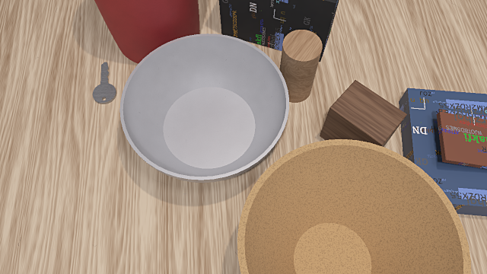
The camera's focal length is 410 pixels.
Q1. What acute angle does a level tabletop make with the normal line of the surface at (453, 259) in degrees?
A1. About 24 degrees.

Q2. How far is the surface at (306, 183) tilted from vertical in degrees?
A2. About 29 degrees.

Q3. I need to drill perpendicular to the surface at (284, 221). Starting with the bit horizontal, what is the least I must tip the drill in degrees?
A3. About 31 degrees.

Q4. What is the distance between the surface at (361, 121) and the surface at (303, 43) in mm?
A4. About 84 mm.

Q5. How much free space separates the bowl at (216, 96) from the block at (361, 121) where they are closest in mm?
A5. About 34 mm.

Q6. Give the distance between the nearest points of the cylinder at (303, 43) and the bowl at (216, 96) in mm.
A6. About 6 mm.

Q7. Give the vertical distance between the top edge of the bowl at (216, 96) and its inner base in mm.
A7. About 47 mm.

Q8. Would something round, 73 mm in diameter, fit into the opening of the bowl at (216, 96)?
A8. Yes.

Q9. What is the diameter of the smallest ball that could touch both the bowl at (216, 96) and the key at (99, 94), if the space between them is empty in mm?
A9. About 45 mm.

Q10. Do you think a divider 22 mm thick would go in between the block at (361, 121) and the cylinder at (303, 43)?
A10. Yes.

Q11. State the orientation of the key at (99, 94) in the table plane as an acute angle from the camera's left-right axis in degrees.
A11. About 68 degrees.

